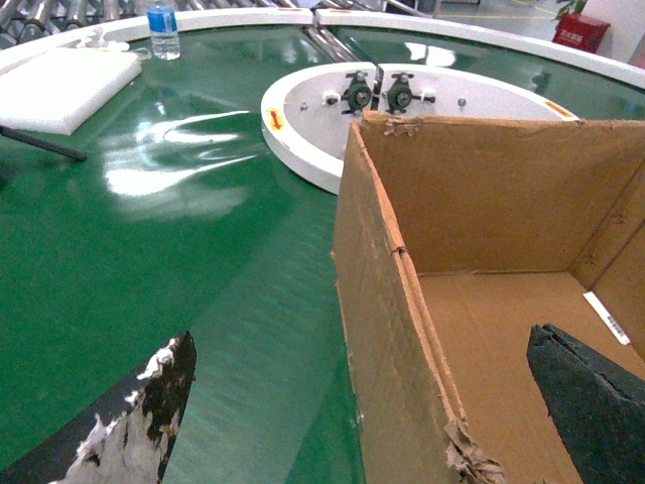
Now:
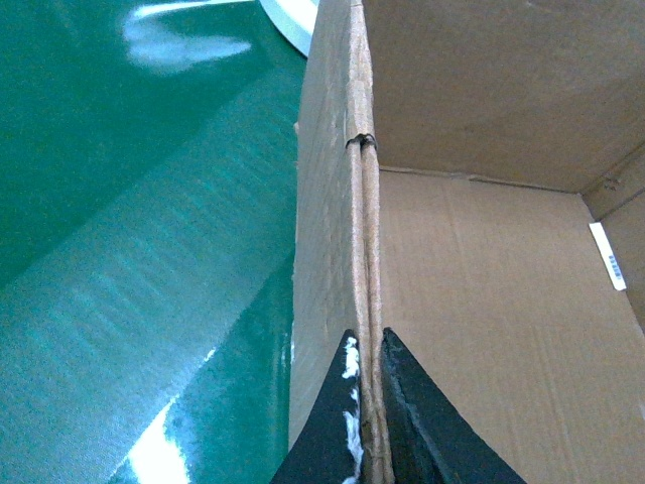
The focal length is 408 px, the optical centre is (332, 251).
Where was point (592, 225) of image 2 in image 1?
[585, 294]
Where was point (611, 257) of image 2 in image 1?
[609, 318]
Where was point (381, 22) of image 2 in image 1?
[385, 173]
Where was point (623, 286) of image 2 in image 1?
[627, 341]
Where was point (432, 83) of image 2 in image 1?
[428, 205]
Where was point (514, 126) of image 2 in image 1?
[496, 226]
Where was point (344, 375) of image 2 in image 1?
on the gripper
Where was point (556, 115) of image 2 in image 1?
[525, 213]
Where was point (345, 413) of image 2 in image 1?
on the gripper
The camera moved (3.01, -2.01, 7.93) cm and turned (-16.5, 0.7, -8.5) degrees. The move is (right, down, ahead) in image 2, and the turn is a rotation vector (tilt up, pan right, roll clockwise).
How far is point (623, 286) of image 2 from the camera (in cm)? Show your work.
Match in image 1: (627, 341)
Lens distortion: small
With the camera's turn undone = (627, 341) rotated by (16.5, -0.7, 8.5) degrees = (602, 262)
Disparity in y = 262 - 286 = -24 px
Pixels from centre = 262 - 251 = 11 px
Depth = (focal length × move down - pixels from centre × move ahead) / disparity = (408 × (-2.01) - 11 × 7.93) / (-24) = (-820.08 - 87.23) / (-24) = -907.31 / (-24) = 37.8 cm
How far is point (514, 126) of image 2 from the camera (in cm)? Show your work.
Match in image 1: (496, 226)
Lens distortion: small
With the camera's turn undone = (496, 226) rotated by (16.5, -0.7, 8.5) degrees = (510, 130)
Disparity in x = 510 - 514 = -4 px, too small to triangulate
Estimated depth ≈ 33.6 cm
